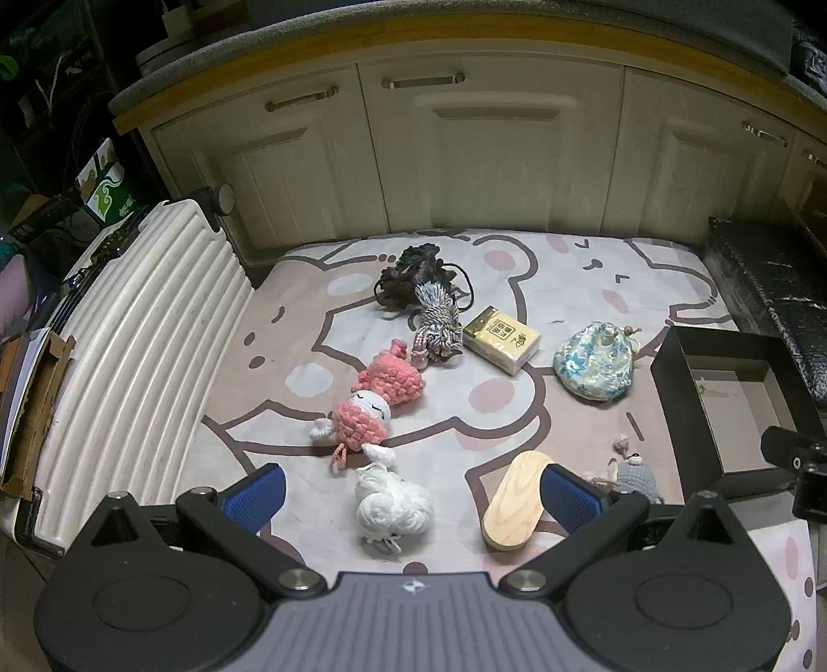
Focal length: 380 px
1. If the image is given a quarter turn clockwise, would the pink doll end up below or above the yellow packet near (501, 338)?
above
2. If a spotlight sweeping sideways lit the pink doll first and then the yellow packet near (501, 338), which way was it moving, left or right?
right
3. If a horizontal line swept down the image from its top edge, which would it touch first, the pink doll or the white yarn ball?
the pink doll
